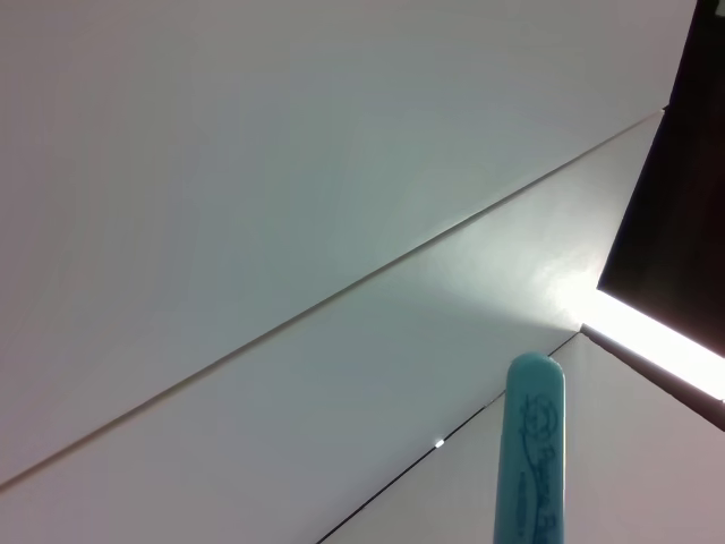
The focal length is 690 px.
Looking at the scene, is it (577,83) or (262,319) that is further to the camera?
(577,83)

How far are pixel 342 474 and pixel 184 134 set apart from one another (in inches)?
20.27

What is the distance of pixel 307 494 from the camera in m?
0.76

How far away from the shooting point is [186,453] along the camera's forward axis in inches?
22.05

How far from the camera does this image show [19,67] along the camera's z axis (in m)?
0.32

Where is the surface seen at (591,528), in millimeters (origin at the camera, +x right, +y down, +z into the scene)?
(301, 324, 886)

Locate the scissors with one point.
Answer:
(526, 455)

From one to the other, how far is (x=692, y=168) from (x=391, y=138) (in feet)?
9.74

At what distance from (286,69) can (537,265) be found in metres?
0.55

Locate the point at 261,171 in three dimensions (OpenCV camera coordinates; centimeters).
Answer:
(-6.1, -6.8, 45.3)

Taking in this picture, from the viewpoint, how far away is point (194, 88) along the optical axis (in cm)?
38.6

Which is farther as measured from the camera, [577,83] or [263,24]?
[577,83]

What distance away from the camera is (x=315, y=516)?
80.9 cm

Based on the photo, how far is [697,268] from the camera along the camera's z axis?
3.27m

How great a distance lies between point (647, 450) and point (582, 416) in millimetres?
96

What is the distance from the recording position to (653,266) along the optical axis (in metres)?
3.45

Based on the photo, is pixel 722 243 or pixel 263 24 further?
pixel 722 243

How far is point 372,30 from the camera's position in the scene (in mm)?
457
